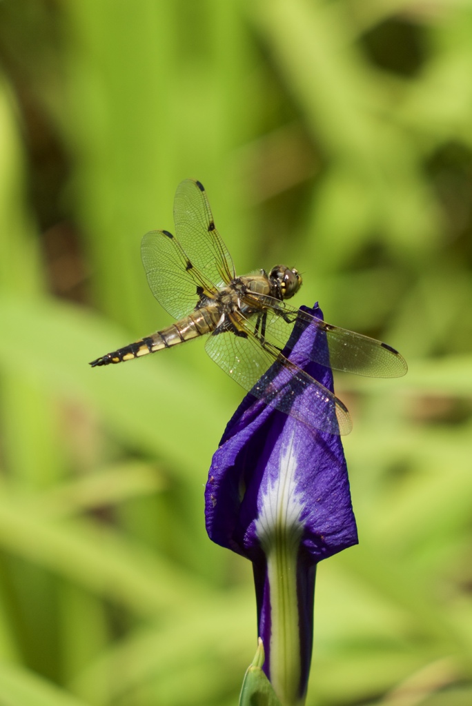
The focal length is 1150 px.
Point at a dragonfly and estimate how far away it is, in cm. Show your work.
Position in the image: (246, 318)
Edge pixels: (143, 240), (350, 420)
Span in the image = √((350 - 143)² + (420 - 240)²) = 274 px
True span ≈ 5.4 cm
Depth = focal length × true span / span in the image = 1150 × 5.4 / 274 = 22.7 cm
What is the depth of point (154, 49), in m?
0.307
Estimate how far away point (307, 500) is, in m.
0.152
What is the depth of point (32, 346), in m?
0.241
